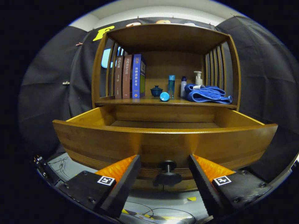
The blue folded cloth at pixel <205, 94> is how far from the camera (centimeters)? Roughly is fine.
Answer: 33 centimeters
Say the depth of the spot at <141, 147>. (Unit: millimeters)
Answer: 137 millimeters
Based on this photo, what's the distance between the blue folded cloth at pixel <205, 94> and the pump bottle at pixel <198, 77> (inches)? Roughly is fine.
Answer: 10 inches
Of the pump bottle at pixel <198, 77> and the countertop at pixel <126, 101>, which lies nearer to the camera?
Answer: The countertop
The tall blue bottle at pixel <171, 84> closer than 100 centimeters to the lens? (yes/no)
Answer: Yes
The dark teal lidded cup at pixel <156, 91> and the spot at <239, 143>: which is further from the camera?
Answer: The dark teal lidded cup at pixel <156, 91>
